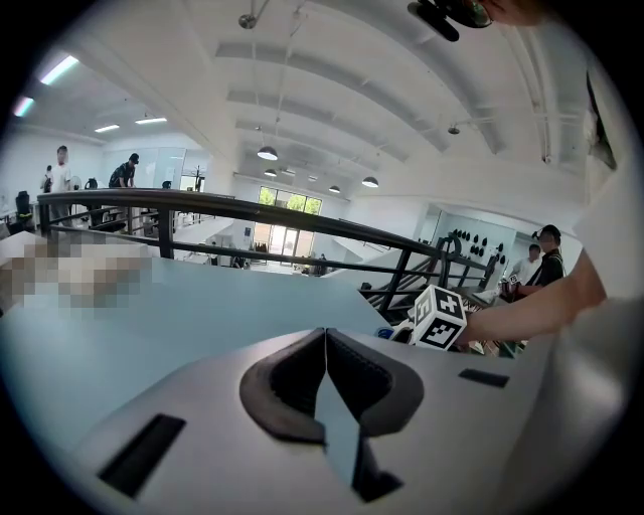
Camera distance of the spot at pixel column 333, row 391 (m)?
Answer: 0.221 meters
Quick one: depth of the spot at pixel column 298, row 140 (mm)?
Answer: 4261 millimeters
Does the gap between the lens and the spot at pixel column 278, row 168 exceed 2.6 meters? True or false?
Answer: true
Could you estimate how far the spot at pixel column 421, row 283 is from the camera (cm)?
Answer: 356.0 centimeters
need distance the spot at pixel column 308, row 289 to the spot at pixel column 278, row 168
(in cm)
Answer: 660.6 centimeters
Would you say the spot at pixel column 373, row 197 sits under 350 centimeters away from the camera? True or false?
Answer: false
